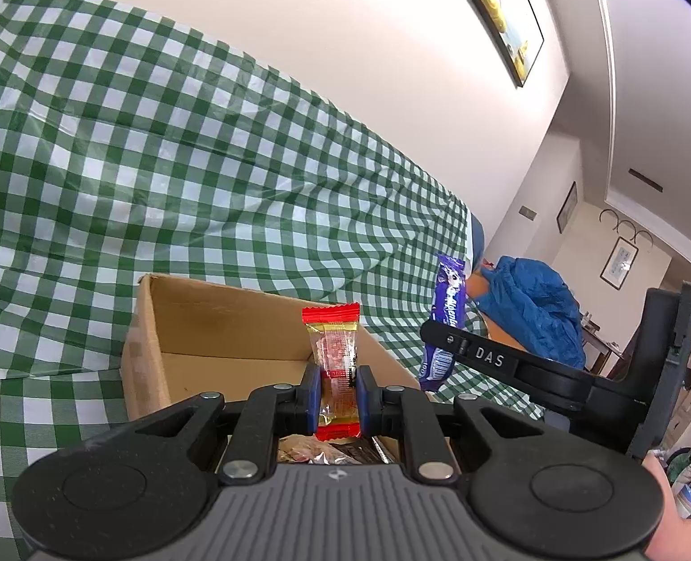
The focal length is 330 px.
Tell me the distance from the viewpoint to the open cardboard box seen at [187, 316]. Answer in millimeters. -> 332 millimetres.
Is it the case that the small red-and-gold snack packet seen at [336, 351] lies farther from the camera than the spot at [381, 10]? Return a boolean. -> False
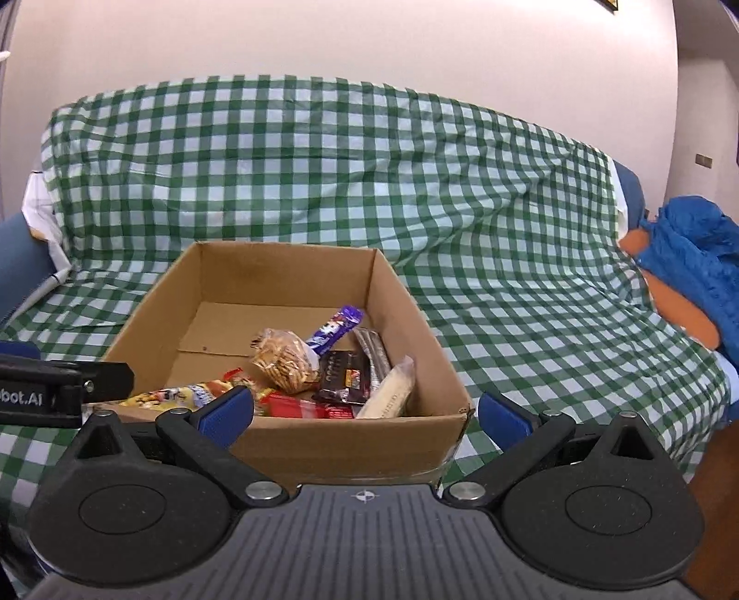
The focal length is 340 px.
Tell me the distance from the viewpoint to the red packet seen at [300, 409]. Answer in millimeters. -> 314 millimetres.
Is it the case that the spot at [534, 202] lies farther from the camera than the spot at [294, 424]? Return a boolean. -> True
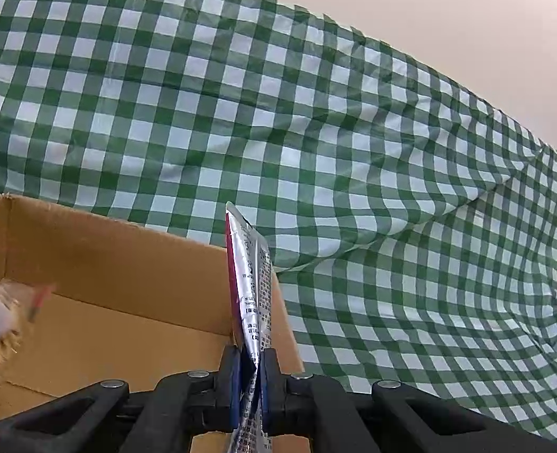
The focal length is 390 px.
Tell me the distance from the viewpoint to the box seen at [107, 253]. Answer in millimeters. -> 352 millimetres.
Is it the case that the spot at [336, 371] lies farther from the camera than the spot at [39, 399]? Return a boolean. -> True
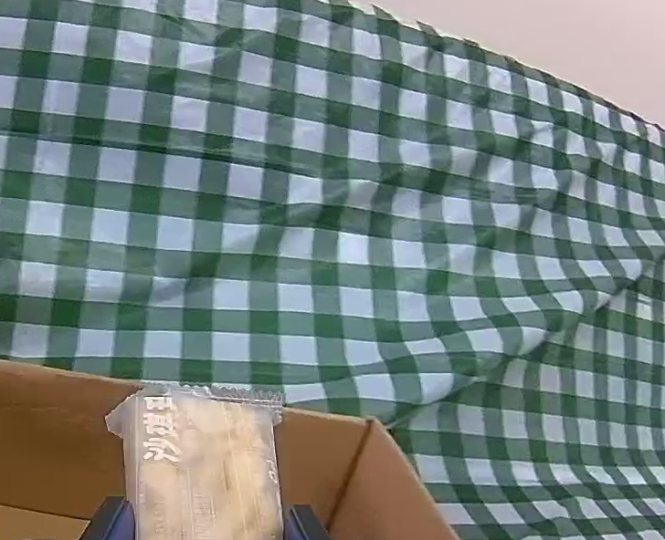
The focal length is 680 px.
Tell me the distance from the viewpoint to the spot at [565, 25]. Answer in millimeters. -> 920 millimetres.
